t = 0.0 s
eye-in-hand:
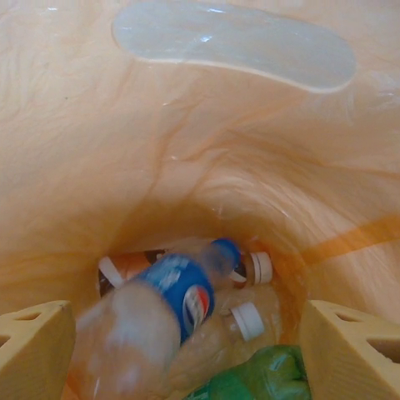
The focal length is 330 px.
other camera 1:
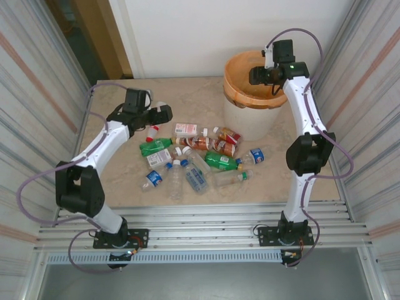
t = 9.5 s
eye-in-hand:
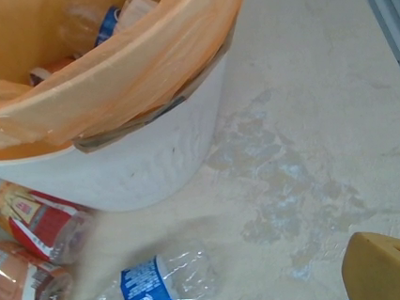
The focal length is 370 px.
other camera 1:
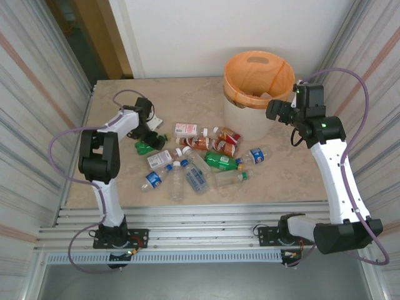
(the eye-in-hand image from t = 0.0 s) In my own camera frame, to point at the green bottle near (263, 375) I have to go down.
